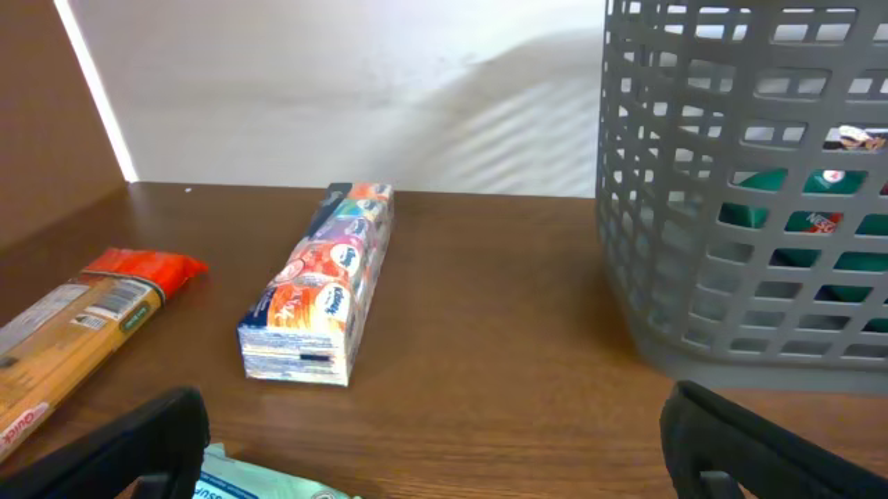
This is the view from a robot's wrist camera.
> Is the list [the long orange-ended packet seen at (x=65, y=333), the pale green wipes packet seen at (x=232, y=478)] already sorted by image x from smallest to largest, with x growing rightward?
yes
> Placing a thin print of this photo face down on a lightbox and looking down through the paper, which side would the long orange-ended packet seen at (x=65, y=333) appear on: left or right?
right
> With the picture turned half a revolution, where would the gripper lie relative to the pale green wipes packet seen at (x=232, y=478), left or right?
left
